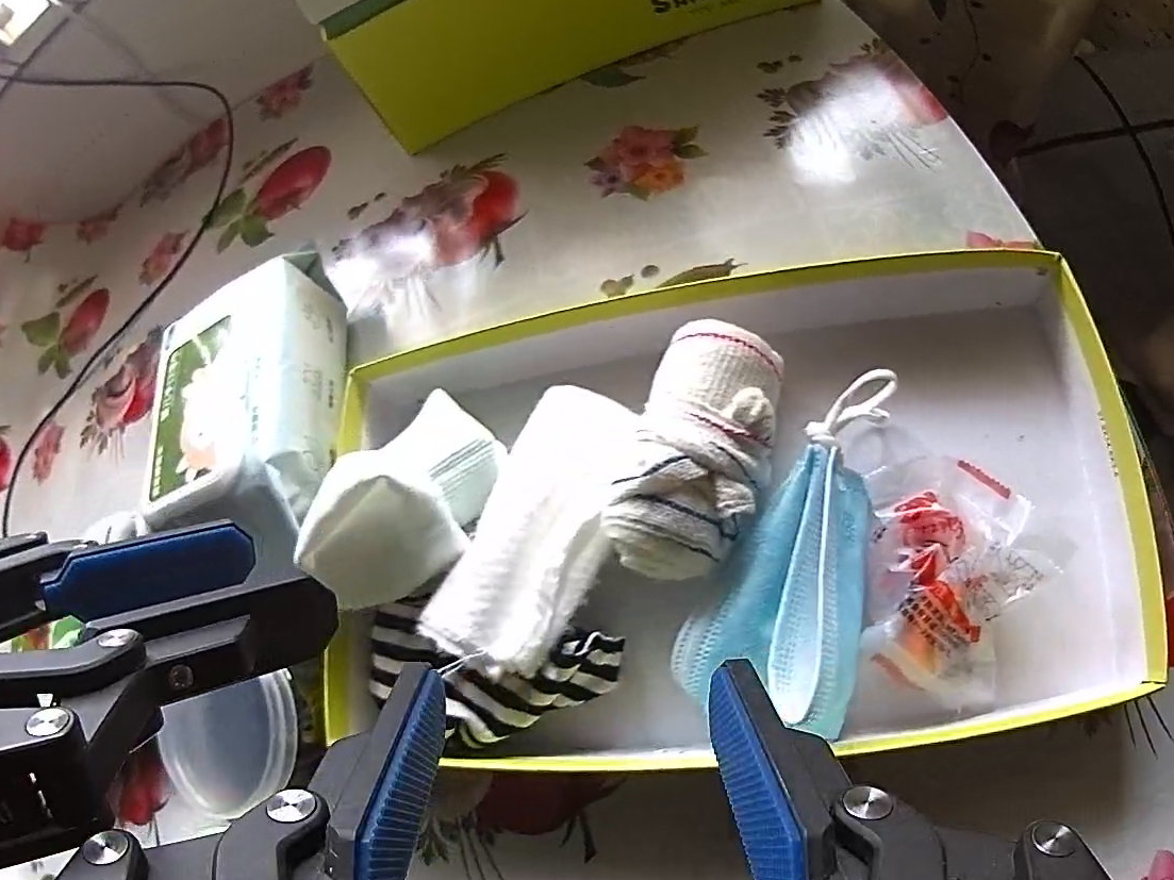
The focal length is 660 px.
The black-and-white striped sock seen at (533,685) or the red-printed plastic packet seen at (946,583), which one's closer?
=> The red-printed plastic packet.
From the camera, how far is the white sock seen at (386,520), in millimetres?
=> About 203 mm.
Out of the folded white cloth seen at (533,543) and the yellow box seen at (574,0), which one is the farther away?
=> The yellow box.
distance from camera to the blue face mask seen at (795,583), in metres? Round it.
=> About 0.18 m.
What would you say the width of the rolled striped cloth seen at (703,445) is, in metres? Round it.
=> About 0.04 m.
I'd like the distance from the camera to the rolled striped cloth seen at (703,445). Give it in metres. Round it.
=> About 0.18 m.
